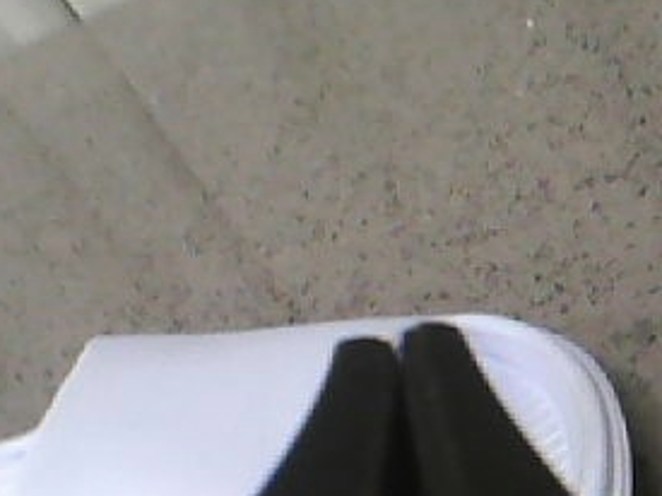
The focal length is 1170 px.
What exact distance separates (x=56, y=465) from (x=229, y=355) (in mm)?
44

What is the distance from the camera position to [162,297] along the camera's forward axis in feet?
1.330

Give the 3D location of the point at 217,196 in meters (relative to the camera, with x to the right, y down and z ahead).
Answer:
(-0.042, -0.019, 0.438)

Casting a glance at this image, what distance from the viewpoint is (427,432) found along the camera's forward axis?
94 millimetres

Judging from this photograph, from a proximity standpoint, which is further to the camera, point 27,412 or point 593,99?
point 27,412

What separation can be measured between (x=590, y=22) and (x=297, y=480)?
1.096 feet

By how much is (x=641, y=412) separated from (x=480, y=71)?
17.1cm

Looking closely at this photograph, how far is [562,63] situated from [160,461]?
20.1cm

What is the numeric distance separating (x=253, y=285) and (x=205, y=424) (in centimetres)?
12.6

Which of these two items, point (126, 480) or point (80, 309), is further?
point (80, 309)

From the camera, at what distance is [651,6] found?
38.4 centimetres

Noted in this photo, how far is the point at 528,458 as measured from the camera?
89 millimetres

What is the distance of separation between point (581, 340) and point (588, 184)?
5.9 cm

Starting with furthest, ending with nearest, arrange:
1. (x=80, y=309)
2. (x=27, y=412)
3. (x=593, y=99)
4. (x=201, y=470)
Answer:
(x=80, y=309) → (x=27, y=412) → (x=593, y=99) → (x=201, y=470)

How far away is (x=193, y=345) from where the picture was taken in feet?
0.953

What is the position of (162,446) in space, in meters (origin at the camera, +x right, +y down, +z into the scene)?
(-0.035, 0.041, 0.258)

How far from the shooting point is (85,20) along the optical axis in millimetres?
658

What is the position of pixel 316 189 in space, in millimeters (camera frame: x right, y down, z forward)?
(-5, -20, 408)

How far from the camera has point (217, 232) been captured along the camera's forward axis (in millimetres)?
419

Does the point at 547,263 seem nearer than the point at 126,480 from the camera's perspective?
No

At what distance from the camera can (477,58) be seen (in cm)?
41.6

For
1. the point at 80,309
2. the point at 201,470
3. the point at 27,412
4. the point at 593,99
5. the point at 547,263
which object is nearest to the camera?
the point at 201,470

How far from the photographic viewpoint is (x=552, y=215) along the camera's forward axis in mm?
333
